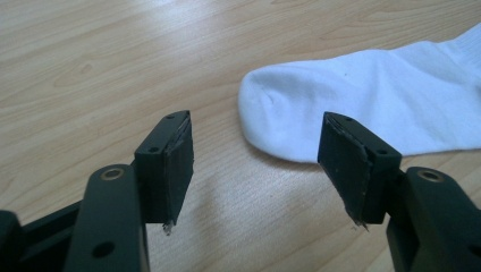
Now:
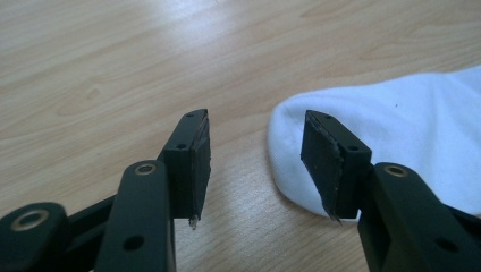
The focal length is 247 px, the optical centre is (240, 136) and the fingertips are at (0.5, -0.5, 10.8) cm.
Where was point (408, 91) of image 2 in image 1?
[357, 64]
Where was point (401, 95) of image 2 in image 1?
[350, 67]
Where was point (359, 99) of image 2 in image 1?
[315, 69]
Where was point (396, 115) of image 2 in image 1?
[344, 81]
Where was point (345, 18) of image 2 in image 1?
[309, 5]
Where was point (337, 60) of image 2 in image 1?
[301, 40]
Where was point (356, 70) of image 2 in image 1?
[316, 48]
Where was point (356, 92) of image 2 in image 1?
[314, 64]
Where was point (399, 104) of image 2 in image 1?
[348, 74]
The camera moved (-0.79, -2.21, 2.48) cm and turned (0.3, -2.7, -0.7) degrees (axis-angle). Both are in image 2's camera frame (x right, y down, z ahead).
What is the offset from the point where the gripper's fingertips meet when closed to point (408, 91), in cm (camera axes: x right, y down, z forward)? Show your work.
In image 1: (357, 64)
Lens distortion: small
With the camera's turn undone = (357, 64) rotated by (-0.3, 2.7, 0.7) degrees = (372, 65)
Parallax in x = 372 - 408 = -36 px
Pixels from centre = 372 - 240 = 132 px
Depth = (focal length · move right - pixels from centre · move ahead) / parallax = (247 · (-0.79) - 132 · 2.48) / (-36) = (-195.13 - 327.36) / (-36) = -522.49 / (-36) = 14.5 cm
Right of the camera = (x - centre x) · depth / focal length = (408 - 240) · 14.5 / 247 = 9.9 cm
Down from the camera = (y - centre y) · depth / focal length = (91 - 136) · 14.5 / 247 = -2.6 cm
From the fingertips = (right, down, depth) - fingertips = (9.9, -2.6, 14.5) - (0.5, -0.5, 10.8) = (9.4, -2.1, 3.7) cm
Between the fingers? no
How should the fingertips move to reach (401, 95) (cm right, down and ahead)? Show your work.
In image 1: (350, 67)
Lens distortion: small
With the camera's turn undone = (350, 67) rotated by (-0.3, 2.7, 0.7) degrees = (365, 68)
Parallax in x = 365 - 401 = -36 px
Pixels from centre = 365 - 240 = 125 px
Depth = (focal length · move right - pixels from centre · move ahead) / parallax = (247 · (-0.79) - 125 · 2.48) / (-36) = (-195.13 - 310) / (-36) = -505.13 / (-36) = 14.0 cm
Right of the camera = (x - centre x) · depth / focal length = (401 - 240) · 14.0 / 247 = 9.1 cm
Down from the camera = (y - centre y) · depth / focal length = (95 - 136) · 14.0 / 247 = -2.3 cm
From the fingertips = (right, down, depth) - fingertips = (9.1, -2.3, 14.0) - (0.5, -0.5, 10.8) = (8.6, -1.8, 3.2) cm
Between the fingers? no
